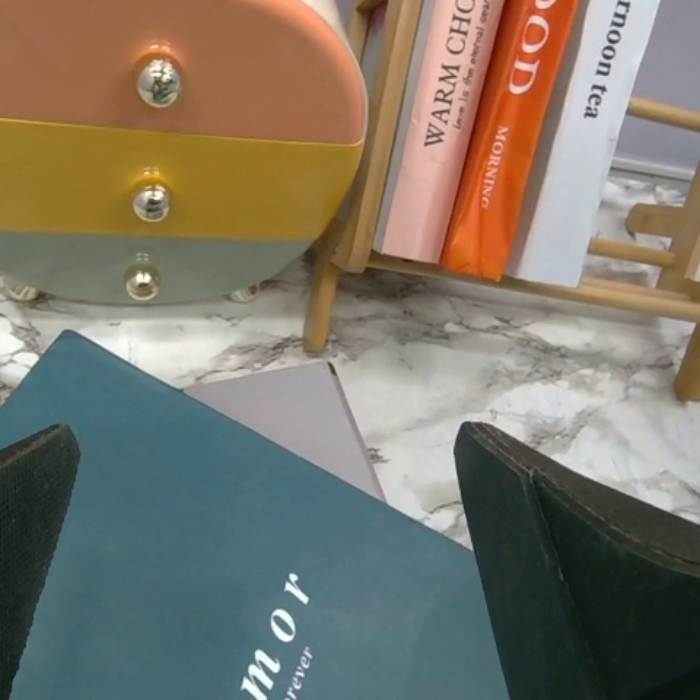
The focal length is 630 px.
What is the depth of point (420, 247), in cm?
35.6
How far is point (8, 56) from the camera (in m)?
0.261
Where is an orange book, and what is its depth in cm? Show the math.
Location: (518, 146)
Opposite edges: (474, 125), (537, 142)
Apparent span = sqrt((537 - 474)**2 + (142 - 125)**2) = 65 px
Real span ~ 3.5 cm
Distance from the camera = focal length * real span / apparent span = 630 * 3.5 / 65 = 33.9 cm
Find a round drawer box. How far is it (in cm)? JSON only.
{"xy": [131, 146], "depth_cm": 31.1}
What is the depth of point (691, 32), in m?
0.578
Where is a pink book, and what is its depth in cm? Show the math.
Location: (442, 131)
Opposite edges: (410, 120), (470, 133)
Apparent span = sqrt((470 - 410)**2 + (133 - 120)**2) = 61 px
Real span ~ 3.4 cm
Distance from the camera = focal length * real span / apparent span = 630 * 3.4 / 61 = 35.1 cm
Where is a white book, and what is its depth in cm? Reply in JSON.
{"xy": [591, 131], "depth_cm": 36.3}
